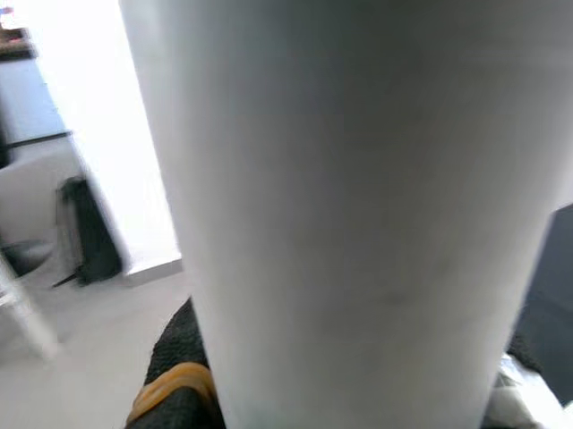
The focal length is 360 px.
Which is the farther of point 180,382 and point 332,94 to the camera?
point 180,382

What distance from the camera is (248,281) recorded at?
0.055m

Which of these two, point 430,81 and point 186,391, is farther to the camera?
point 186,391

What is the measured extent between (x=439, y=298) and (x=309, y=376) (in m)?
0.025

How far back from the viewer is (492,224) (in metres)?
0.049

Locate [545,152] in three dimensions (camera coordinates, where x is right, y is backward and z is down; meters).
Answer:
(0.035, -0.049, -0.008)

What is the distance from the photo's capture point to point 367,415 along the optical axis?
0.064m

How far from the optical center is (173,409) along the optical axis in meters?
0.062

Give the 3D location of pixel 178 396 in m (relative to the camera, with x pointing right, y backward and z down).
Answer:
(-0.019, -0.064, 0.033)

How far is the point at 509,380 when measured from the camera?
0.066 metres

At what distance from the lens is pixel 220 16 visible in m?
0.044

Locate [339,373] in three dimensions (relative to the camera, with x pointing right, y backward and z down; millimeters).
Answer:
(8, -59, 26)

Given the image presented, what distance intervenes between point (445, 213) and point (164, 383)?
5.5 cm

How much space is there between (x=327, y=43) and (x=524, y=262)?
4.6 cm

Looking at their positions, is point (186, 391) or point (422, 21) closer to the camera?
point (422, 21)

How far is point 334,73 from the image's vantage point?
44mm

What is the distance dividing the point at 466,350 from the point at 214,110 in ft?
0.182

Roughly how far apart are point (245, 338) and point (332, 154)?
1.36 inches

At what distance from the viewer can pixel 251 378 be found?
64 millimetres

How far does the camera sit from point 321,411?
6.5 cm
